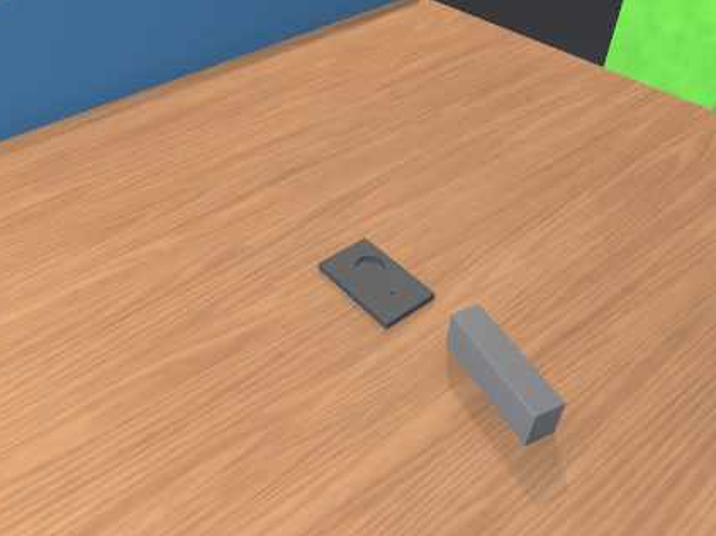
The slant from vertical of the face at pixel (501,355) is 90°.
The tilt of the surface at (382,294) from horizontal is 1°.
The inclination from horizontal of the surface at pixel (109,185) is 0°.
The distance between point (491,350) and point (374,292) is 14 cm.
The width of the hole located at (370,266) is 3 cm.
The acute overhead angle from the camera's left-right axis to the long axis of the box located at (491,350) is 63°.
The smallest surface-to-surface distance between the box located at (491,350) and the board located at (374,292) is 5 cm.
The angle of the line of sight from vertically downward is 45°.
